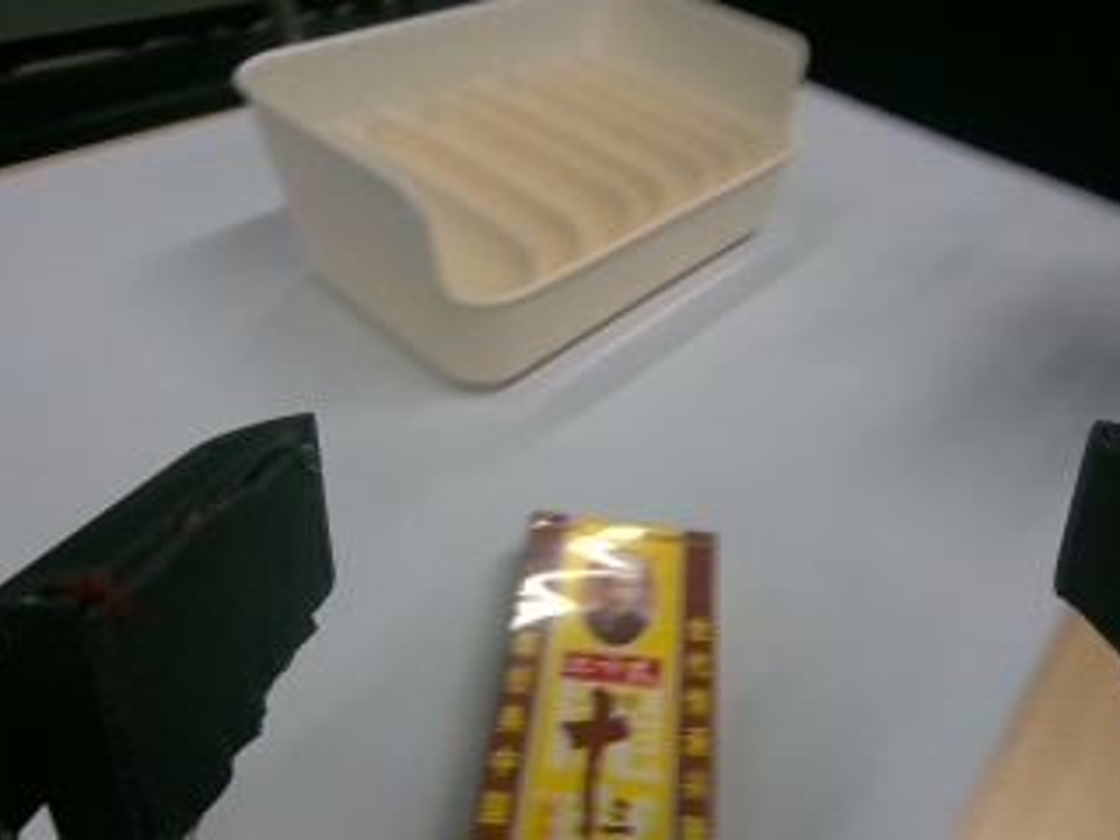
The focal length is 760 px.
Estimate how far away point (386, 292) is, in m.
0.30
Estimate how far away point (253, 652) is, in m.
0.07
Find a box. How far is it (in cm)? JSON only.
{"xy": [603, 698], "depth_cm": 20.0}
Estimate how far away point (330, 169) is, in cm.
26.8
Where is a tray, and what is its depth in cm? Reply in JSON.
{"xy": [533, 159], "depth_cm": 33.1}
